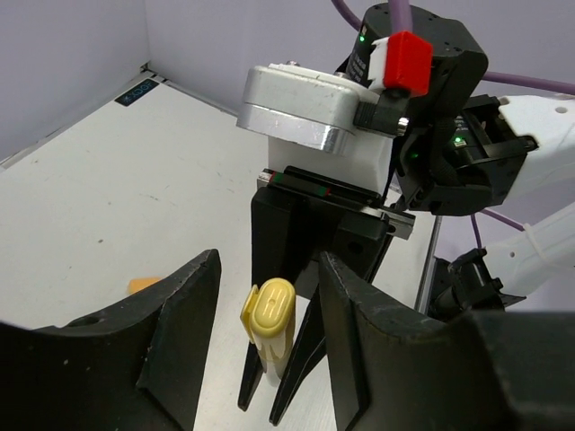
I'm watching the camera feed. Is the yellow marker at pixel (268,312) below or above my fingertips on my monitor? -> Below
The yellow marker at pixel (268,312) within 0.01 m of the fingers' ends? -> No
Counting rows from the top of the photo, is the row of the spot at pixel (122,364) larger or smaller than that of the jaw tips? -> Larger
